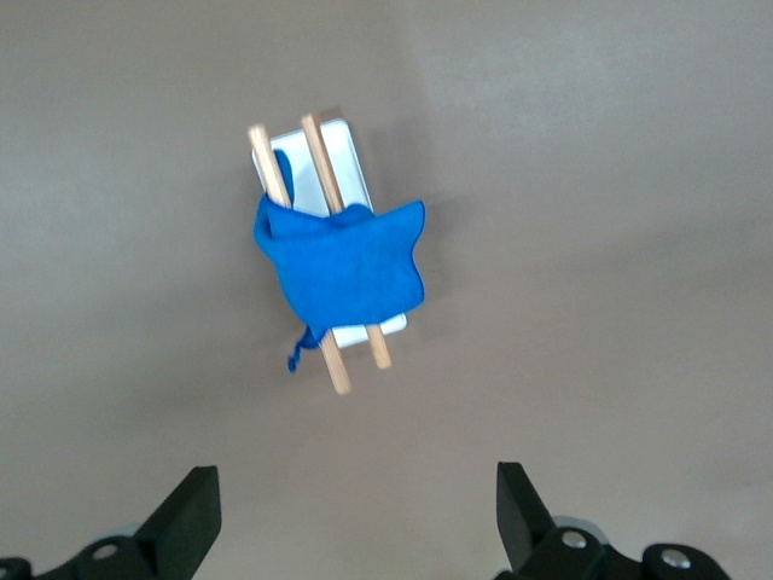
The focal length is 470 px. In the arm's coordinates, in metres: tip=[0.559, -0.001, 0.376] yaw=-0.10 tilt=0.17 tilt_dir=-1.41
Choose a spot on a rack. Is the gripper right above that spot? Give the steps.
Rack: at (344, 150)
Where the gripper would land: (365, 291)
Gap right in the picture ≈ -0.019 m
Gap up in the picture ≈ 0.127 m
Picture right, in the arm's axes = (cos(yaw), sin(yaw)) = (cos(-0.10), sin(-0.10)) = (0.995, -0.100)
Picture up, in the arm's axes = (-sin(yaw), cos(yaw)) = (0.100, 0.995)
Move = gap right * picture right + gap up * picture up = -0.019 * (0.995, -0.100) + 0.127 * (0.100, 0.995) = (-0.006, 0.128) m
Goal = tip + move = (0.559, -0.001) + (-0.006, 0.128) = (0.553, 0.127) m
Length of the move = sqrt((-0.006)^2 + 0.128^2) = 0.128 m
Lined up (within 0.02 m)? 0.128 >= 0.02, so no
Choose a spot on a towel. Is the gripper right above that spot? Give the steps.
Towel: at (344, 270)
Where the gripper would land: (365, 291)
Gap right in the picture ≈ -0.016 m
Gap up in the picture ≈ 0.022 m
Picture right, in the arm's axes = (cos(yaw), sin(yaw)) = (cos(-0.10), sin(-0.10)) = (0.995, -0.100)
Picture up, in the arm's axes = (-sin(yaw), cos(yaw)) = (0.100, 0.995)
Move = gap right * picture right + gap up * picture up = -0.016 * (0.995, -0.100) + 0.022 * (0.100, 0.995) = (-0.014, 0.023) m
Goal = tip + move = (0.559, -0.001) + (-0.014, 0.023) = (0.545, 0.022) m
Length of the move = sqrt((-0.014)^2 + 0.023^2) = 0.027 m
Lined up (within 0.02 m)? 0.027 >= 0.02, so no
